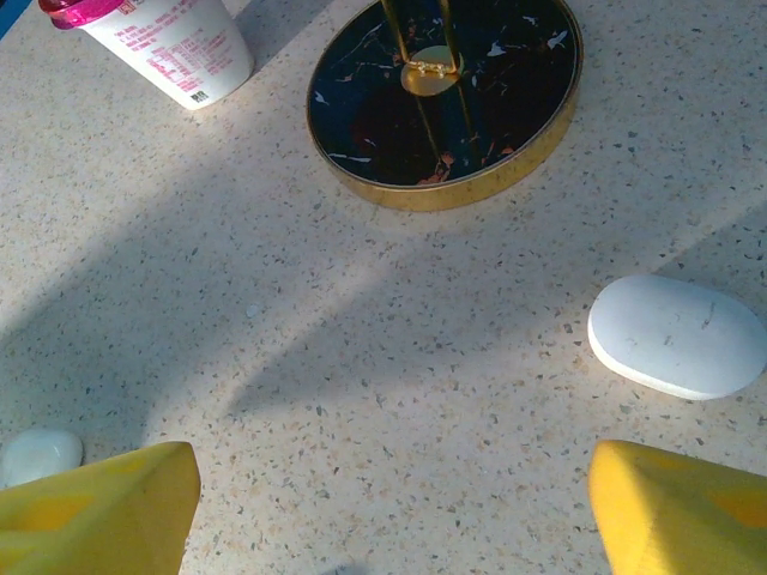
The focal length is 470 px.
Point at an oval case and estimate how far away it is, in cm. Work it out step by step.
Pixel: (677, 336)
Opposite edges: (660, 391), (696, 284)
Apparent span = √((696 − 660)² + (391 − 284)²) = 113 px
Physical span ≈ 4.3 cm
Depth = focal length × physical span ÷ apparent span = 470 × 4.3 ÷ 113 = 17.9 cm
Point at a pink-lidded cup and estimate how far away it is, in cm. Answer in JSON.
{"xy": [150, 36], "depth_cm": 27.5}
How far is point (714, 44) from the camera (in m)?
0.236
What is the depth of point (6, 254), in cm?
35.4
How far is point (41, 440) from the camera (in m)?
0.256
